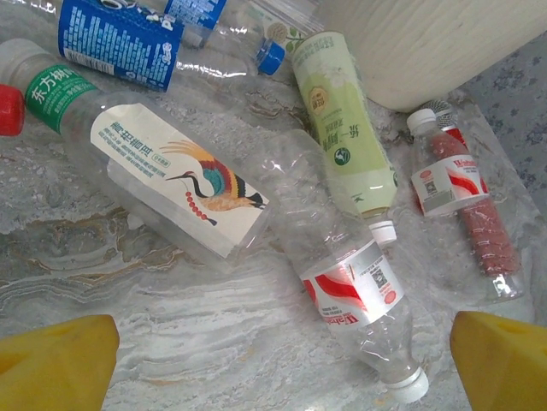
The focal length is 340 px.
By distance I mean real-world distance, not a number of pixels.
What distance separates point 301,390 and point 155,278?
138mm

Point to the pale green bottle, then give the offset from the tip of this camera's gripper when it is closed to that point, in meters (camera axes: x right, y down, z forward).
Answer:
[337, 128], offset (0.054, -0.107, 0.219)

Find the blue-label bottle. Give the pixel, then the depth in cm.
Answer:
(119,43), 23.5 cm

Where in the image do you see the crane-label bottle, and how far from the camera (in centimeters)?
[172,176], 20.7 centimeters

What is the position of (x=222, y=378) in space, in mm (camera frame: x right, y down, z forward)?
(-38, 120, 232)

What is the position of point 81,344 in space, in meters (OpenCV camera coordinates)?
(-0.046, 0.032, 0.078)

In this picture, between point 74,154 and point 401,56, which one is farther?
point 401,56

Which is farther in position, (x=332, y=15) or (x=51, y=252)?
(x=332, y=15)

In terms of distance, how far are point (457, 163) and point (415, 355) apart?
20.2 cm

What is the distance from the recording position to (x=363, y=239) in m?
0.253

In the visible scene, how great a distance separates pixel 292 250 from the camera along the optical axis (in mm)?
265

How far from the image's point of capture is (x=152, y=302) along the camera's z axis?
0.751 feet

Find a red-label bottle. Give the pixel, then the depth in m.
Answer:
[352,289], 0.239 m

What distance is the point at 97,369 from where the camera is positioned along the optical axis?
0.084 metres

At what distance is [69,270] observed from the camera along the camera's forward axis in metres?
0.213

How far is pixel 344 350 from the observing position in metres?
0.284

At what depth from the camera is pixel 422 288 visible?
1.155ft

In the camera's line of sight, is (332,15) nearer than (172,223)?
No

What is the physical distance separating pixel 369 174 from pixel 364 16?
0.622 feet

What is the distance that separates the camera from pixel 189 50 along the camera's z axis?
0.285 metres

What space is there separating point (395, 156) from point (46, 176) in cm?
35.8
